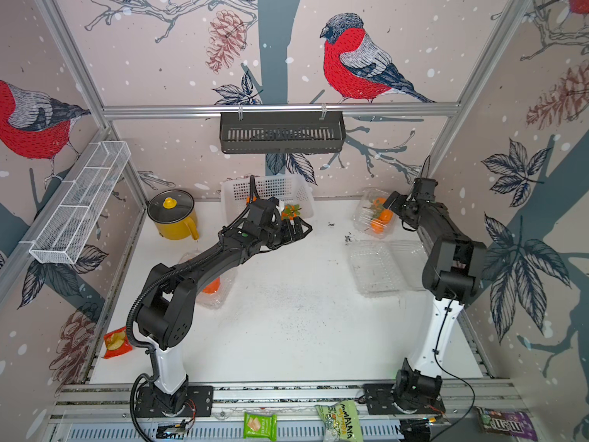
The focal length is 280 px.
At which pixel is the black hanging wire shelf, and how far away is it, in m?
(240, 132), 0.953 m
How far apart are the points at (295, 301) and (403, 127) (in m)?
0.736
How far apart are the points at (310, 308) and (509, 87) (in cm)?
86.2
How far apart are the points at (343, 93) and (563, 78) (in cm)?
52.0
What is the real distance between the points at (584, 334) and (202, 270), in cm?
80.7
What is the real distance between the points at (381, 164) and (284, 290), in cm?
65.4
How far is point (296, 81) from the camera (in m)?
0.909
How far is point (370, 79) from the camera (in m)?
0.901
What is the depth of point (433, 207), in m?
0.750
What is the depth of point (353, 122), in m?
1.010
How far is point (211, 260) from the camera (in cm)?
57.3
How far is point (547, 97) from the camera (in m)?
0.637
